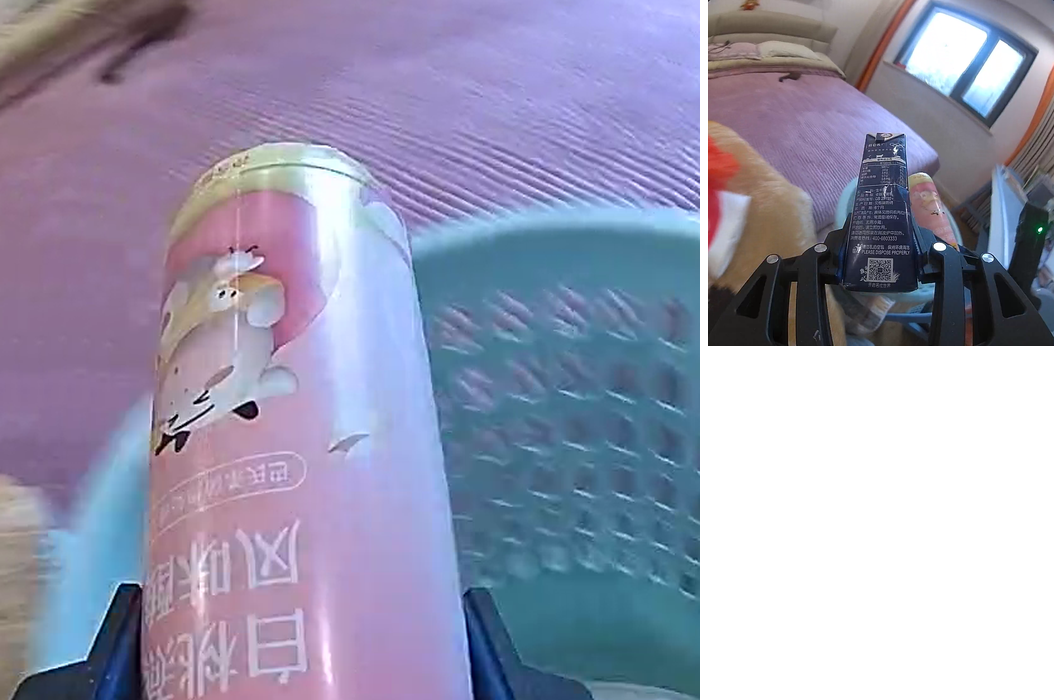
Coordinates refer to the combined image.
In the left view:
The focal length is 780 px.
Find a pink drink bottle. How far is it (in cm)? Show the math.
Pixel: (299, 513)
Edges: (142, 667), (469, 660)
Size in pixels = √((469 − 142)² + (667 − 660)²) = 327 px
Physical size ≈ 4.4 cm
Distance from the camera = focal length × physical size ÷ size in pixels = 780 × 4.4 ÷ 327 = 10.5 cm
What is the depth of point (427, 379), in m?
0.13
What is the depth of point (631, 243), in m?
0.23
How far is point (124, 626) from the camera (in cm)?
10.9
